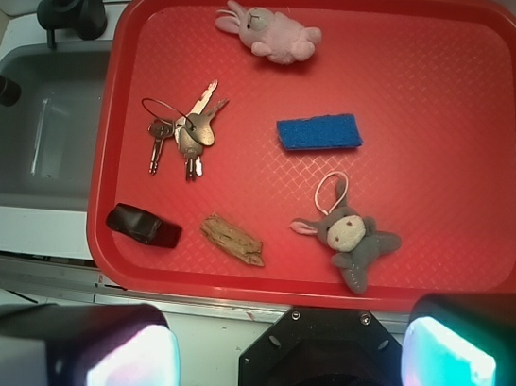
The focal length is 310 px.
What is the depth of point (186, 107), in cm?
29.8
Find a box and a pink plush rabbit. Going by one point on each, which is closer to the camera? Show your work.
Box: at (143, 226), depth ≈ 24.1 cm
Pink plush rabbit: at (269, 31), depth ≈ 26.9 cm
Comparison: 24.1 < 26.9
Closer to the camera: box
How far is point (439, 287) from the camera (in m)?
0.27
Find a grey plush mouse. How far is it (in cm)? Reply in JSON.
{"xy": [350, 239], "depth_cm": 24.1}
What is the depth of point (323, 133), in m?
0.27
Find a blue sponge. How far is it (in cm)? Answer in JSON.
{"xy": [319, 132], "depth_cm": 27.0}
